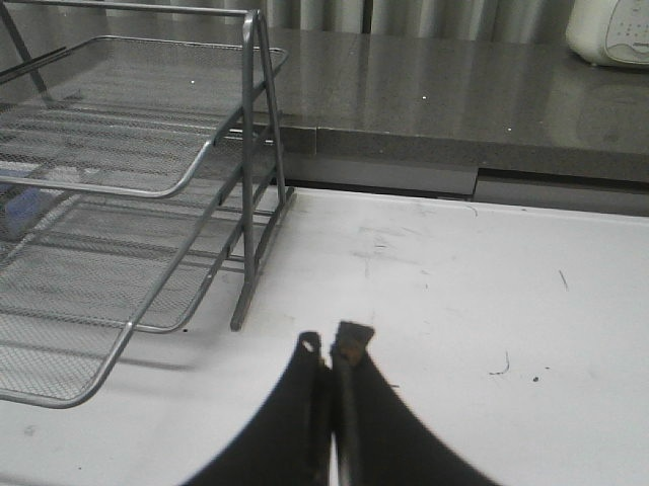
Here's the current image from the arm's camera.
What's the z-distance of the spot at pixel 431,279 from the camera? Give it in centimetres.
55.4 centimetres
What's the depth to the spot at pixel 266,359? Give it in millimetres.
451 millimetres
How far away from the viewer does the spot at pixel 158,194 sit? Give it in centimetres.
37.8 centimetres
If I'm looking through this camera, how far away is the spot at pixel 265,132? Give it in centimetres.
55.0 centimetres
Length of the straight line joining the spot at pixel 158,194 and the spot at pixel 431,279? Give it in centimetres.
31.2 centimetres
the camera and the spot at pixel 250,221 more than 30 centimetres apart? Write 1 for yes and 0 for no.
1
